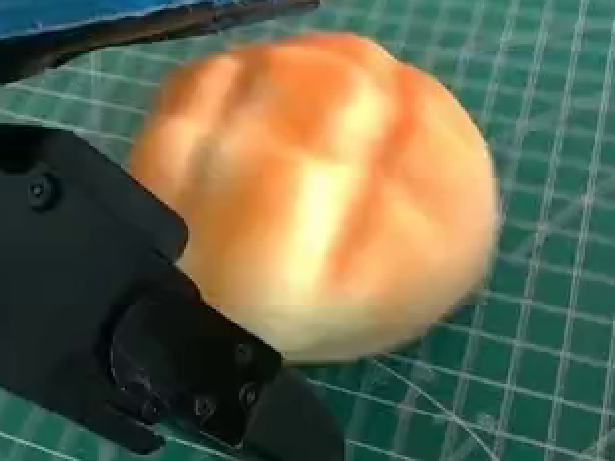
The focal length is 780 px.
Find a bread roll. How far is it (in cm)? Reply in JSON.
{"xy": [319, 188], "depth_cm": 14.2}
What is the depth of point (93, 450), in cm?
16.1
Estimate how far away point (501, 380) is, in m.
0.16
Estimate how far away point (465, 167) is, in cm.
15.2
